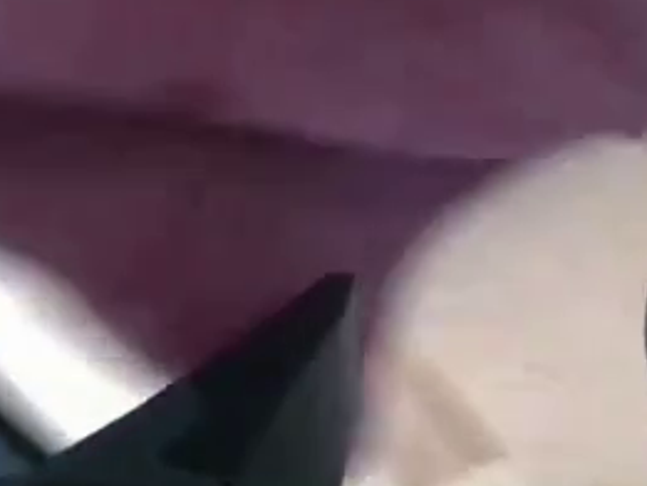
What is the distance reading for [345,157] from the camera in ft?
0.49

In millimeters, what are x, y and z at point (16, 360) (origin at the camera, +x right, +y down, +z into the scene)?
(-69, 26, 198)

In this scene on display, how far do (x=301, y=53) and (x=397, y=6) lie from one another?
0.064 feet

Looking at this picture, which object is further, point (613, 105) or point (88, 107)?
point (88, 107)

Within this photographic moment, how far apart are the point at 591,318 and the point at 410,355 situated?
0.04m

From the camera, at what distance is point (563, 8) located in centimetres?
12.6

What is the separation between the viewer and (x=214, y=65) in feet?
0.48

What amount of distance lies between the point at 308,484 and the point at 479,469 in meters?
0.12

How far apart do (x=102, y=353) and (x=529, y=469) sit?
97 millimetres

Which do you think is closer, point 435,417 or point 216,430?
point 216,430

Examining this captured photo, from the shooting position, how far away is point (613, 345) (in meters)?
0.16

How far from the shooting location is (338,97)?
0.474 feet

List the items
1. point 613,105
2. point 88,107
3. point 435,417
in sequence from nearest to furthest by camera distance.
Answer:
1. point 613,105
2. point 88,107
3. point 435,417

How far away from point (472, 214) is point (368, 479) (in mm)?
74

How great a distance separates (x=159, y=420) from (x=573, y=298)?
104 millimetres

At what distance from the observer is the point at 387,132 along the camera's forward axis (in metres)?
0.14

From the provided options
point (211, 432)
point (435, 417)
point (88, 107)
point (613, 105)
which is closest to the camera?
point (211, 432)

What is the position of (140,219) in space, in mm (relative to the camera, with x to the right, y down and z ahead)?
(-35, -5, 166)

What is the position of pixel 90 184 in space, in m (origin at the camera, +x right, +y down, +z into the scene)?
(-0.045, -0.012, 0.166)

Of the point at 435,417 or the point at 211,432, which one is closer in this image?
the point at 211,432

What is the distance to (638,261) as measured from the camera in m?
0.14

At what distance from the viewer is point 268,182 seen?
15.7 centimetres

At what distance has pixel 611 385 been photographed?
0.526ft
